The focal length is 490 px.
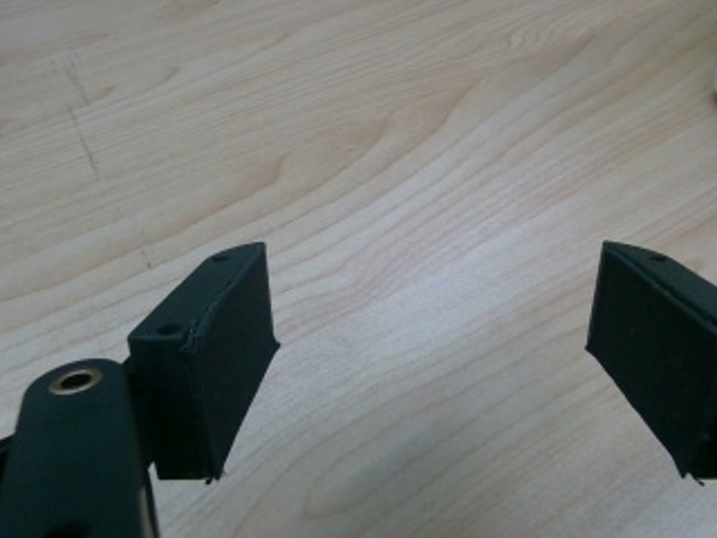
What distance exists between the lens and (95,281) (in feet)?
0.58

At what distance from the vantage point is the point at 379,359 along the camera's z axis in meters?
0.15

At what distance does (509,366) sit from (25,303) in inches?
6.34

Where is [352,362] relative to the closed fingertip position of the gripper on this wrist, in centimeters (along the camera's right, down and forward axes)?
(-2.0, 2.1, 3.8)

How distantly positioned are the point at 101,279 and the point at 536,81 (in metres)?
0.21

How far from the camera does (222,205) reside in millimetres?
195

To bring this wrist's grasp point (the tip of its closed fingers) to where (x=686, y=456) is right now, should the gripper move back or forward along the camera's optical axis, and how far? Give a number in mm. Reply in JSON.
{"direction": "back", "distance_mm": 39}

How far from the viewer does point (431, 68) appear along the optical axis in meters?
0.25

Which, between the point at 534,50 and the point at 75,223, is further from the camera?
the point at 534,50

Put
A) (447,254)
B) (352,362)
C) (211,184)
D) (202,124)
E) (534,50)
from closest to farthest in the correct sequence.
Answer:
1. (352,362)
2. (447,254)
3. (211,184)
4. (202,124)
5. (534,50)

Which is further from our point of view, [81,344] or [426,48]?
[426,48]

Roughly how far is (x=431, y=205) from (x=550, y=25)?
0.16 meters

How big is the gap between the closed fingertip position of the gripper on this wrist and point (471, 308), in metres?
0.05

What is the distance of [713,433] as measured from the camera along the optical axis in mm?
70

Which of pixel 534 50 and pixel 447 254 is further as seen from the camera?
pixel 534 50

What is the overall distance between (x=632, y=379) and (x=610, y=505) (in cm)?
5.4

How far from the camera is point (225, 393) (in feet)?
0.27

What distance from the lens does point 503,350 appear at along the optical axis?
0.491ft

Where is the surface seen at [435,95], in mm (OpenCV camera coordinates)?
(38, -84, 234)

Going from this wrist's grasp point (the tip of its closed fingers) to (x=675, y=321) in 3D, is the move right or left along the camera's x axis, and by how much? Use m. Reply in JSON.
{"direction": "right", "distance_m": 0.034}

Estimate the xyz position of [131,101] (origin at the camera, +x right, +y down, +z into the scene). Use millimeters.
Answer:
(-108, -80, 241)

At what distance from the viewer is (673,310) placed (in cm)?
7.7

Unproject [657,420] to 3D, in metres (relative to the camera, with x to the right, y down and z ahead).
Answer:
(0.053, 0.027, 0.081)

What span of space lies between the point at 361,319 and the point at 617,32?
235mm

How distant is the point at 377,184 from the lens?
0.20m

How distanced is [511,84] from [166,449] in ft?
0.74

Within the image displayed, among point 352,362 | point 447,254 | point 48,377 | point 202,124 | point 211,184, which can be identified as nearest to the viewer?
point 48,377
